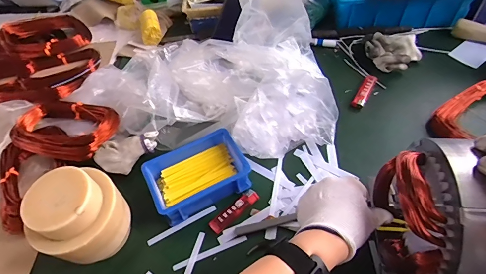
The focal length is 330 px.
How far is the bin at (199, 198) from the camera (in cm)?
50.6
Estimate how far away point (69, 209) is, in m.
0.384
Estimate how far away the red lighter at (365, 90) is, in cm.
61.2
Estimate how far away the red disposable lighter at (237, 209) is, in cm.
48.8
